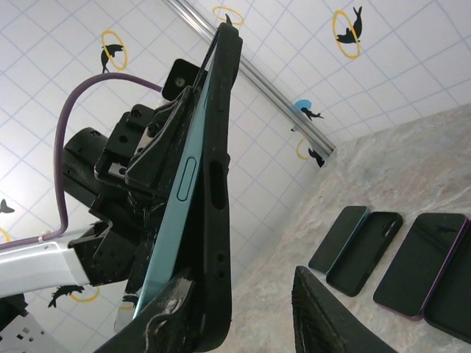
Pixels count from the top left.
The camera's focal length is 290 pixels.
How far above or below the gripper's pointing line is the purple-edged phone near <408, 283> in the wrist camera image in centimetres? Reply in plain English.
=> Move 19.7 centimetres down.
Please state the horizontal and vertical adjustment that aligns the gripper's axis with the moulded button near <184, 189>. Use centimetres. Reply in plain English.
=> You'd go 2.0 centimetres to the left and 2.7 centimetres up.
What's the camera's distance to the moulded button near <184, 189> in centimetres? Reply in plain English.
=> That's 9.6 centimetres.
To center the gripper on the purple-edged phone near <408, 283>, go left or right? Reply in plain English.
=> Right.
Looking at the gripper, is the black phone case near <350, 271> off to its left or its right? Reply in plain English.
=> Easy: right.
How far must the jaws travel forward to reach the level of the purple-edged phone near <408, 283> in centimetres? Reply in plain English.
=> That'd be 18.8 centimetres.
